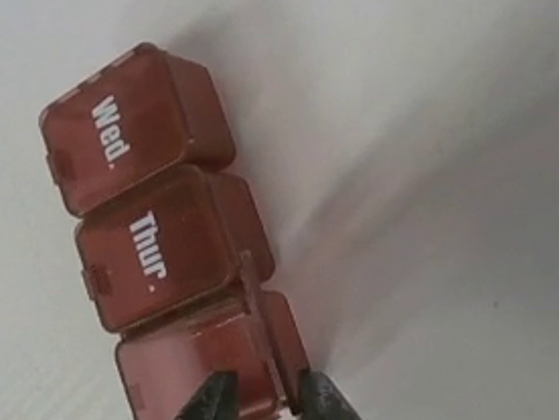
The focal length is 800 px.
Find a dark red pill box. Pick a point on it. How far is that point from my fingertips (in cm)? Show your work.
Where the fingertips would meet: at (265, 388), depth ≈ 14.9 cm
Dark red pill box: at (144, 116), depth ≈ 17.3 cm
Forward = object depth − fingertip depth = 17.3 − 14.9 = 2.4 cm
Right of the fingertips ≈ -2.7 cm
Down from the fingertips ≈ -5.6 cm
Total distance = √(forward² + right² + down²) = √(2.4² + (-2.7)² + (-5.6)²) = 6.7 cm
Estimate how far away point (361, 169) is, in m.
0.172
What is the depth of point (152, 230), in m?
0.172
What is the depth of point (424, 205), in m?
0.166
